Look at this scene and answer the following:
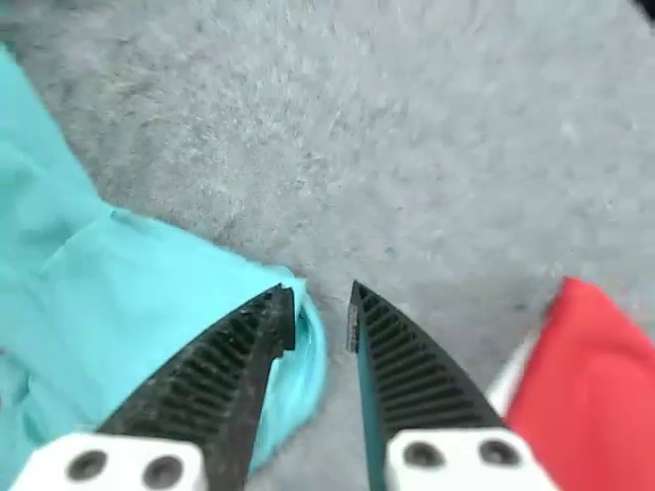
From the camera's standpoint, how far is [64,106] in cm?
24.4

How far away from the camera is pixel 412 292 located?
27.1cm

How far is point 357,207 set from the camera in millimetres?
268

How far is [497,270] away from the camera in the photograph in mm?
281

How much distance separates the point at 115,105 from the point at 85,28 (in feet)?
0.15

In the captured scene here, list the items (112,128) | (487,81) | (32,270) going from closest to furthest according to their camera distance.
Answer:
(32,270)
(112,128)
(487,81)

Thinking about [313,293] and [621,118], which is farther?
[621,118]

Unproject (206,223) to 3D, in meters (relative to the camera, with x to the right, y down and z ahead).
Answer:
(-0.063, -0.009, 0.253)

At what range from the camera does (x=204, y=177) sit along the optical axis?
0.25m

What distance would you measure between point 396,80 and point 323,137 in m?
0.06

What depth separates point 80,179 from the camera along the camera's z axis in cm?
23.2

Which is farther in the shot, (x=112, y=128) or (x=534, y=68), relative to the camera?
(x=534, y=68)

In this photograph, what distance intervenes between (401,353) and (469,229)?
0.630 ft

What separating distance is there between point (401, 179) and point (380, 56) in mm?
74

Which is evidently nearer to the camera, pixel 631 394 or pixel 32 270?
pixel 32 270

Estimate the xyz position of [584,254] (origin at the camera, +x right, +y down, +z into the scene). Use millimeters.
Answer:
(165, 9, 293)

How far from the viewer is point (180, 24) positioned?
0.846 ft

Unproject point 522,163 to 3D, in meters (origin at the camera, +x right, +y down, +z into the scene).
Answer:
(0.124, -0.047, 0.288)

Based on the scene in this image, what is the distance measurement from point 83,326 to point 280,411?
10.1 cm

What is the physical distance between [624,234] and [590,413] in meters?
0.12

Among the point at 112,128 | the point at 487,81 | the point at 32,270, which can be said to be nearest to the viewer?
the point at 32,270

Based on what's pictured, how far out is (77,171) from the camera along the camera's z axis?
233 millimetres

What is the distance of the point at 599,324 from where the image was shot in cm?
27.5
